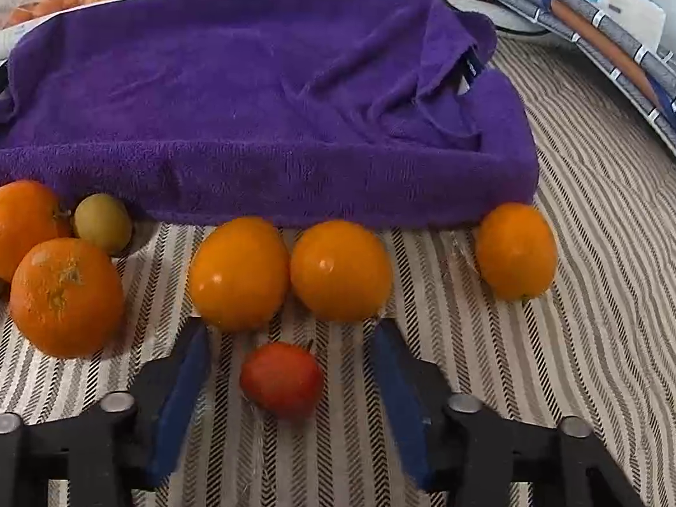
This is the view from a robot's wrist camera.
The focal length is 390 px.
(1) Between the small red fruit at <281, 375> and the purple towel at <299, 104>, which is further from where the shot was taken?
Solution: the purple towel
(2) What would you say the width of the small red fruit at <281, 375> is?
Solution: approximately 2.3 centimeters
